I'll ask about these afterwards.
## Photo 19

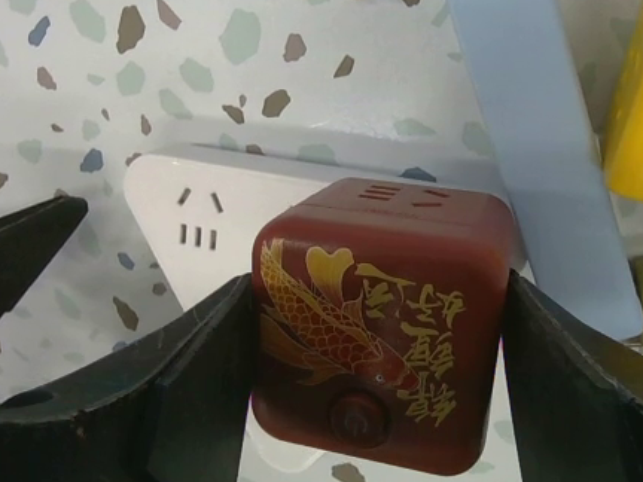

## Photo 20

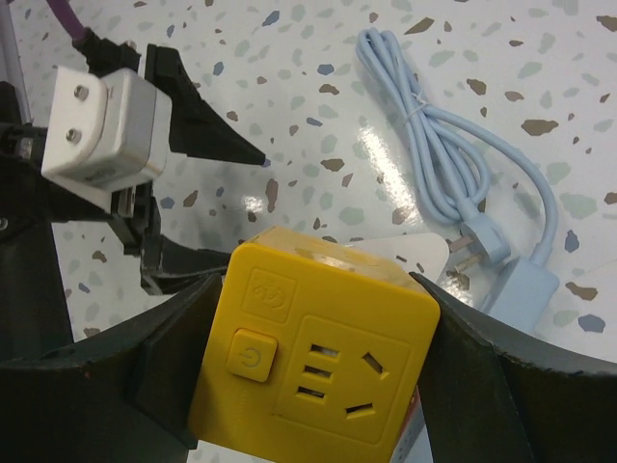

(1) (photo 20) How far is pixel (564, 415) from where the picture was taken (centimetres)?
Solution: Around 5.4 centimetres.
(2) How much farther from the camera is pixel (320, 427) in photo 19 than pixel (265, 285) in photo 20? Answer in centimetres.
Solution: 3.7 centimetres.
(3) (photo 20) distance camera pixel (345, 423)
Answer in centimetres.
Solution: Around 10.0 centimetres.
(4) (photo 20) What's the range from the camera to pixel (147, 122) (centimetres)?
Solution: Around 15.5 centimetres.
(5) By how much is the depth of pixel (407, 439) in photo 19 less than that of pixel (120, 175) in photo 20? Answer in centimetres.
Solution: 3.0 centimetres.
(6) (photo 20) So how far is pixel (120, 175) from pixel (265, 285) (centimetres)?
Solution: Around 10.1 centimetres.
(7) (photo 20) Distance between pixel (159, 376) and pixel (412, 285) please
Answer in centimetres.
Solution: Around 7.0 centimetres.
